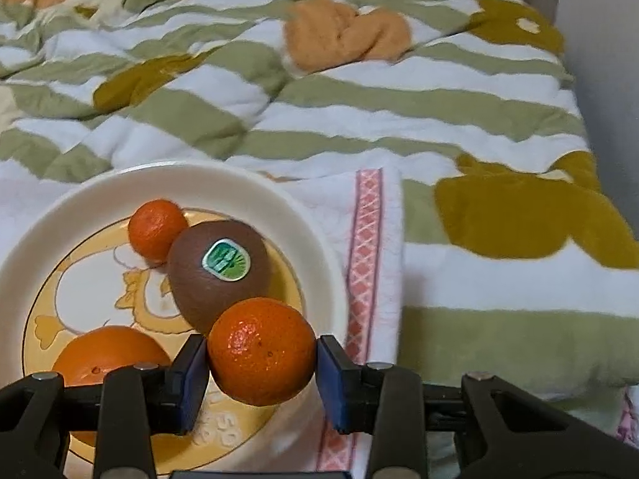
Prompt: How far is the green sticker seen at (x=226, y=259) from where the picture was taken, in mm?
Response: Around 217 mm

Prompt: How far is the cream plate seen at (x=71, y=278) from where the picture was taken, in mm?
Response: Around 269 mm

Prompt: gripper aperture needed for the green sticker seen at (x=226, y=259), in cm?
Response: Around 2.1 cm

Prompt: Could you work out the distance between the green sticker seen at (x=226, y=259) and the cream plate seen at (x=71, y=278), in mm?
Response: Around 114 mm

